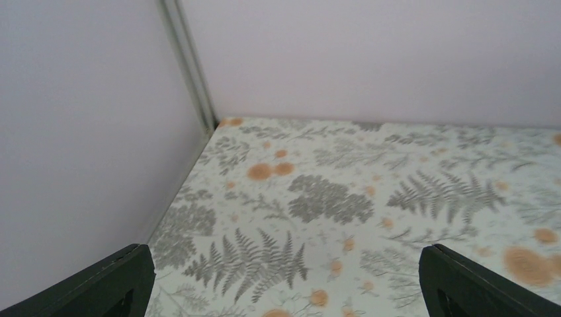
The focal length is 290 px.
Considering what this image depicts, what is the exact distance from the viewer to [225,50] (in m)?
0.509

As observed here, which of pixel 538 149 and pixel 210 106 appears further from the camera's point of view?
pixel 210 106

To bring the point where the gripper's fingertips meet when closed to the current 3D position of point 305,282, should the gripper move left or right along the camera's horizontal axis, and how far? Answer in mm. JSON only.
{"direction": "right", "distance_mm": 27}

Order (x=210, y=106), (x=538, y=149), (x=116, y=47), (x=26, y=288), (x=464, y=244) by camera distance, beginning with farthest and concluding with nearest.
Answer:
(x=210, y=106) → (x=538, y=149) → (x=116, y=47) → (x=464, y=244) → (x=26, y=288)

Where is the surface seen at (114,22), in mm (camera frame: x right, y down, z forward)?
(-215, -174, 365)

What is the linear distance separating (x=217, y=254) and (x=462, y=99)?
0.457 meters

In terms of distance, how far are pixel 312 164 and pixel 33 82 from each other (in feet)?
1.199

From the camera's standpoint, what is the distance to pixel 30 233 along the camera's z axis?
0.942ft

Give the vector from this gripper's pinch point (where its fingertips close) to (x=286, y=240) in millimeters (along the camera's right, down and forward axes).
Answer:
(4, 75, 283)

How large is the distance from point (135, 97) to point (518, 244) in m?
0.535

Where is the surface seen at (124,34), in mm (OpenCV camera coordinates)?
(-213, -166, 382)

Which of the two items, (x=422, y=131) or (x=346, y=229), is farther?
(x=422, y=131)

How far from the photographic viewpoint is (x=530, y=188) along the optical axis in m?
0.394

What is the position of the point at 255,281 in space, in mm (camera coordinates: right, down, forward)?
(-31, 148, 342)

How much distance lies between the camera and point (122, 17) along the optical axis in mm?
377

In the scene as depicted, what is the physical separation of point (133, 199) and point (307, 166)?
0.891 ft

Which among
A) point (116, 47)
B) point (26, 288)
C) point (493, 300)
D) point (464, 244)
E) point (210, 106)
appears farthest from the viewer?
point (210, 106)

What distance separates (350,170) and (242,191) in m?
0.175

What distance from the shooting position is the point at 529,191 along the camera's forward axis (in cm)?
39.1

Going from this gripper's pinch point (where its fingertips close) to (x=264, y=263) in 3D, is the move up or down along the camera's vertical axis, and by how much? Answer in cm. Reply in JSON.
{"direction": "down", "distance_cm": 9.8}

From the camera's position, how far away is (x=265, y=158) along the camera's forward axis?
0.498 m

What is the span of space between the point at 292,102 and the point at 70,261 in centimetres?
41.8

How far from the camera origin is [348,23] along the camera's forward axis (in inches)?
17.00

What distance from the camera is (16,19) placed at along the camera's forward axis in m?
0.262

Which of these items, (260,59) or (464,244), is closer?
(464,244)

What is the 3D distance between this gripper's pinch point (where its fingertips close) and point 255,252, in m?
0.291

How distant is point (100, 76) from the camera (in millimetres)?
352
